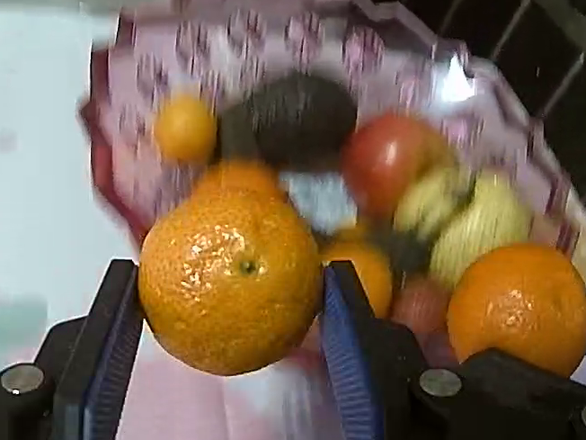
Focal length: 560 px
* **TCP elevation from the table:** 126 mm.
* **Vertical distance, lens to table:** 241 mm.
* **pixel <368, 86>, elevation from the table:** 29 mm.
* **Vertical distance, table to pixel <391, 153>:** 56 mm.
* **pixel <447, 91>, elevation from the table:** 49 mm.
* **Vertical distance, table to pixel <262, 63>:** 30 mm.
